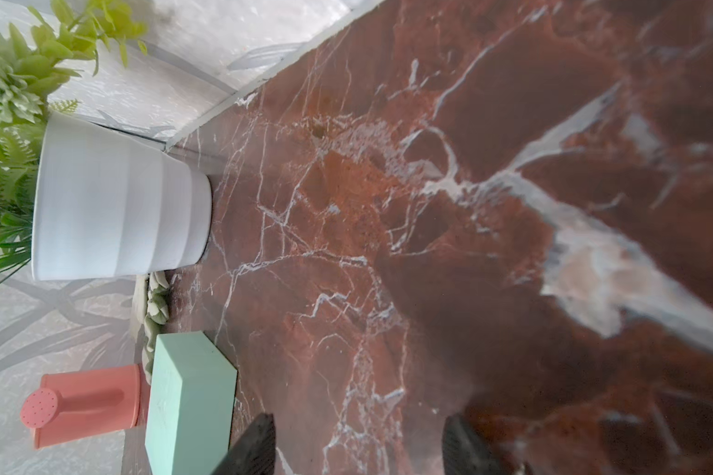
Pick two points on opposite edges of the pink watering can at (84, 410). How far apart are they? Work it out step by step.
True size ≈ 9.6 cm
Opposite edges: (76, 372), (90, 436)
Size in pixels = √((90 - 76)² + (436 - 372)²) = 66 px
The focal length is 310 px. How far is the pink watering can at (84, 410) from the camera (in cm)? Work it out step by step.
Depth = focal length · true size / size in pixels = 310 · 9.6 / 66 = 45.1 cm
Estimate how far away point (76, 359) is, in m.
0.596
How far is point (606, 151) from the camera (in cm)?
7.4
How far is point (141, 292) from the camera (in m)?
0.481
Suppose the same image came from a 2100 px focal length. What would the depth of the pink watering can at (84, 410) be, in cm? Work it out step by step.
Depth = focal length · true size / size in pixels = 2100 · 9.6 / 66 = 305.5 cm
